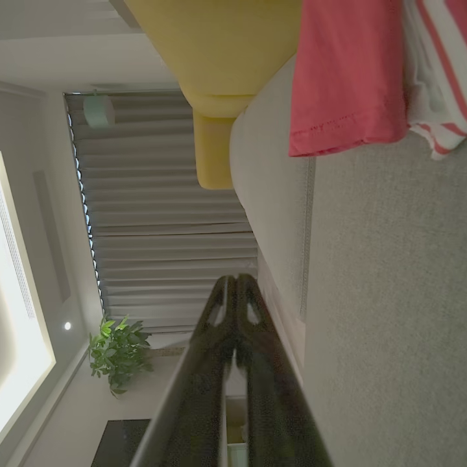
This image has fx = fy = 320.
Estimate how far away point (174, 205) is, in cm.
371.9
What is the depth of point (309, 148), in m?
0.23
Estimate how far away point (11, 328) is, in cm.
279.8
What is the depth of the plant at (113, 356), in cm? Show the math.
Real size ~ 57.9 cm
Edge pixels: (90, 360), (145, 352)
Size in pixels = sqrt((145 - 90)**2 + (360 - 352)**2) = 56 px
Depth = focal length * real size / size in pixels = 320 * 57.9 / 56 = 330.9 cm
